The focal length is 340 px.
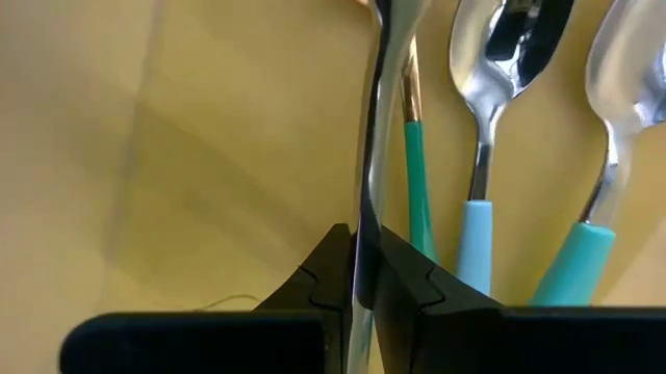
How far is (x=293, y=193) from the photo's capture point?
0.110 meters

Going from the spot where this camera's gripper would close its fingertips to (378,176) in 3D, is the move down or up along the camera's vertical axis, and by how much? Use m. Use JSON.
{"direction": "up", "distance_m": 0.021}

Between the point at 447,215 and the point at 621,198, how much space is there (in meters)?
0.054

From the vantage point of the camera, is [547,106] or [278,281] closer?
[547,106]

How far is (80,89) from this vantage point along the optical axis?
0.104 meters

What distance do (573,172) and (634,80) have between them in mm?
30

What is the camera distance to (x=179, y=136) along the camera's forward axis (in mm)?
107

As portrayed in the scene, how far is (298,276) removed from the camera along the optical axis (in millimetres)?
71

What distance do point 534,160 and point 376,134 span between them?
1.99 inches

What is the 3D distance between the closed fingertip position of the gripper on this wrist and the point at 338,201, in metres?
0.016

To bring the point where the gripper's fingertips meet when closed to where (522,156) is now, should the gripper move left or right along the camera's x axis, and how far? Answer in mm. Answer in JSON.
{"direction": "right", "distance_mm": 48}

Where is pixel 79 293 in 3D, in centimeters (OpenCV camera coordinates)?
(-9.4, 4.0, 12.5)

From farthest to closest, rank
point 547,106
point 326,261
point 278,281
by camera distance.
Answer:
point 278,281, point 547,106, point 326,261

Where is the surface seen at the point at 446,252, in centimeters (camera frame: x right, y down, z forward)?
(3.8, 2.2, 11.1)

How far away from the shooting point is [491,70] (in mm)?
90

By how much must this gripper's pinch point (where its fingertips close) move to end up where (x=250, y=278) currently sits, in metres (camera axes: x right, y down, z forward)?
(-0.039, 0.015, 0.011)

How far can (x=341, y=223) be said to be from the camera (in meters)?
0.105

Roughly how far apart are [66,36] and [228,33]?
49mm

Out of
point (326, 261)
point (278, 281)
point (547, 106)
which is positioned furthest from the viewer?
point (278, 281)

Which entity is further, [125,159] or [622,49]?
[125,159]

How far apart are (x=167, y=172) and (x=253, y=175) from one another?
2.9 centimetres

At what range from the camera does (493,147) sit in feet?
0.327

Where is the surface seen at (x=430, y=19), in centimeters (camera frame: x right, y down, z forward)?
(2.7, -4.6, 9.2)

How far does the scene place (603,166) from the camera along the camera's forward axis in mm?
99

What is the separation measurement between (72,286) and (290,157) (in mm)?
96

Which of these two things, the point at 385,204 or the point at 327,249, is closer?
the point at 327,249

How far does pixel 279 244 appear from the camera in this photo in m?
0.116
